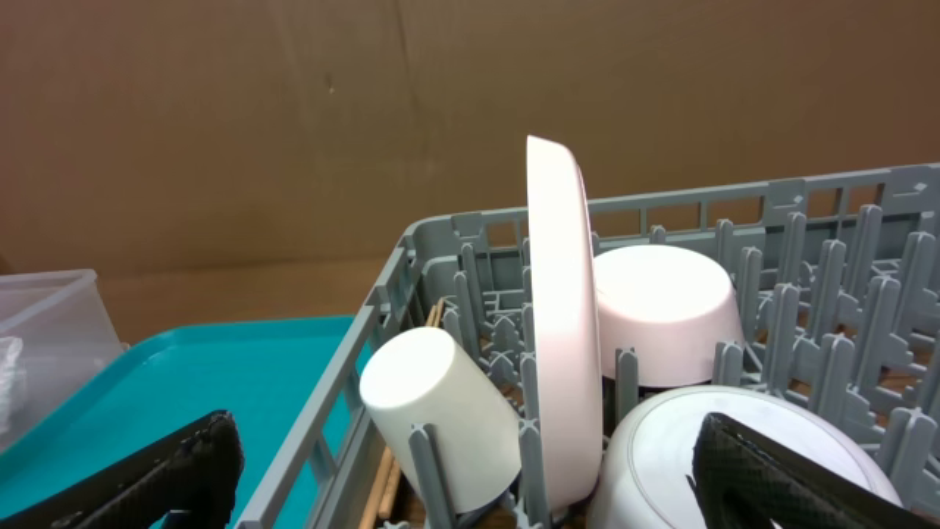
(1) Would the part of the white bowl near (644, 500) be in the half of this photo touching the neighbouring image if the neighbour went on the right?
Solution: Yes.
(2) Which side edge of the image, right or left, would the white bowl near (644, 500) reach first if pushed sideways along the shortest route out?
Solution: Right.
